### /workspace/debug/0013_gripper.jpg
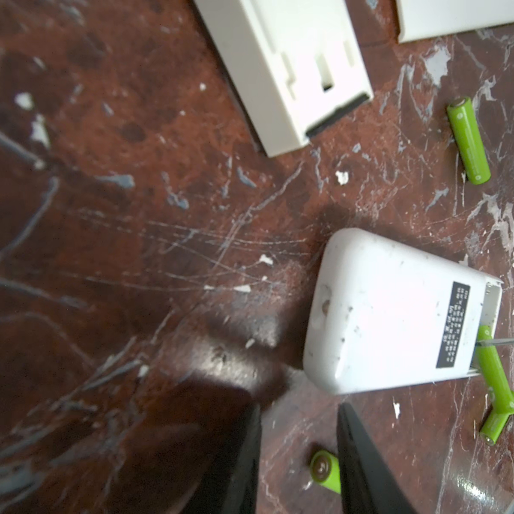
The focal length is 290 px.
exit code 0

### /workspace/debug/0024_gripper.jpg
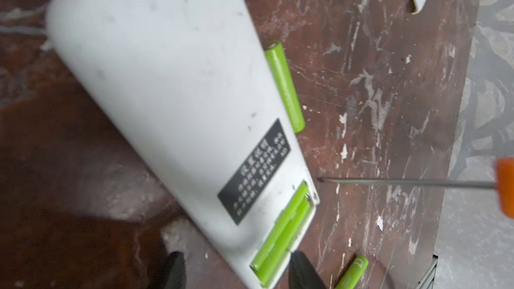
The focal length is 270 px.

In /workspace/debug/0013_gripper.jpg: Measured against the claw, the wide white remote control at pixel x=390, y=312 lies right.
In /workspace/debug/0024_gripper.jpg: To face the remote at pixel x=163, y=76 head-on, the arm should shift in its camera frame up.
